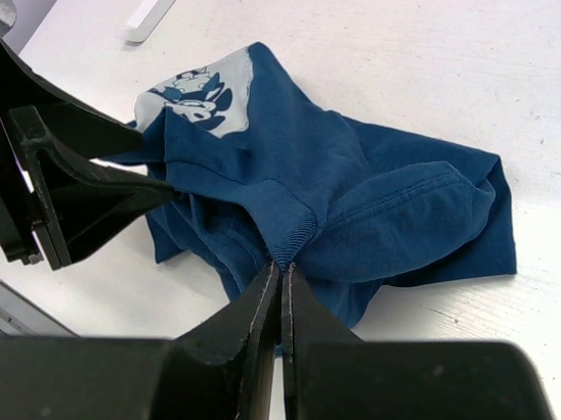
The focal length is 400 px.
From where the picture was taken, the spot at (360, 120) is about 38.3 cm away.
From where the picture was taken, the spot at (554, 32) is about 34.2 cm away.
From where the picture was taken, the spot at (542, 232) is about 28.1 cm away.
From where the picture was taken, the spot at (512, 195) is about 30.0 cm away.
